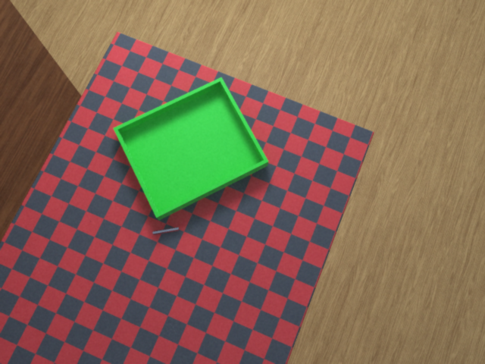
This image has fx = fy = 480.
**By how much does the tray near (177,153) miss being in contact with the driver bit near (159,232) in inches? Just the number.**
0.7

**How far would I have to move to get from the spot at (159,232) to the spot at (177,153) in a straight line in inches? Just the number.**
5.4

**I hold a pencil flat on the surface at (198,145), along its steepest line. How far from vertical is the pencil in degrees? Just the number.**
90

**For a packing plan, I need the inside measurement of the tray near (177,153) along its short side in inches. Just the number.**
6.3

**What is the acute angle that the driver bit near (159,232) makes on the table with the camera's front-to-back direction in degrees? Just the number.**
79

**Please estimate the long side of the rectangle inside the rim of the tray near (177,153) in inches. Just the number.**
7.6

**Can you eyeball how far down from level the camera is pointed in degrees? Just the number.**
75

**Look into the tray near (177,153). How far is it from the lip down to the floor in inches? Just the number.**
0.8

